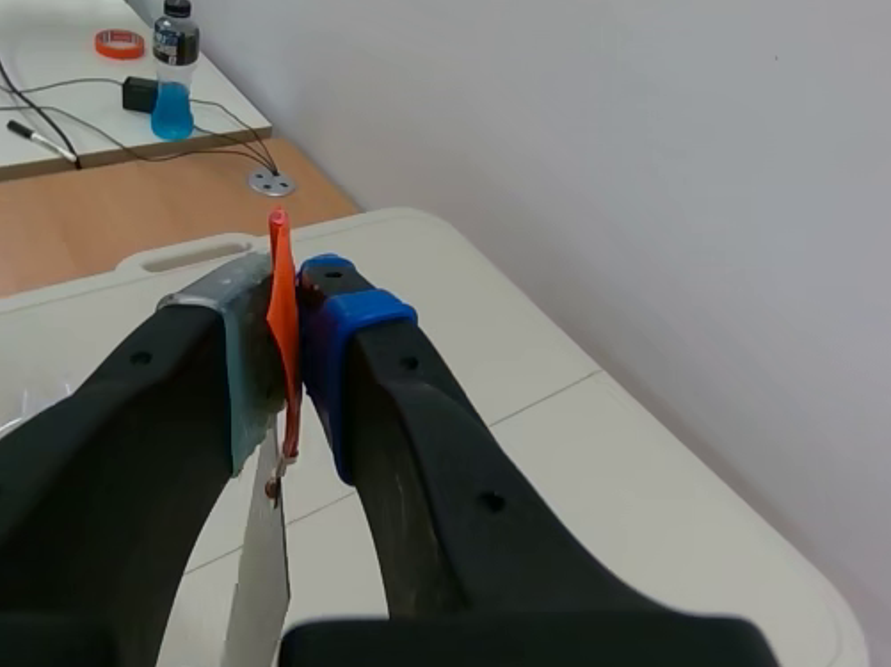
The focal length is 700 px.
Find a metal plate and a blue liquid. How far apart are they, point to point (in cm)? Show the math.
Metal plate: pixel (274, 185), depth ≈ 110.8 cm
Blue liquid: pixel (171, 120), depth ≈ 112.4 cm
Gap in the image plane ≈ 20.1 cm
Depth gap = 112.4 − 110.8 = 1.6 cm
Distance = √(gap in the image plane² + depth gap²) = √(20.1² + 1.6²) = 20.2 cm
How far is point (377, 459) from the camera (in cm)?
8.9
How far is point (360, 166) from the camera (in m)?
1.076
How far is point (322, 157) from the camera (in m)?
1.150
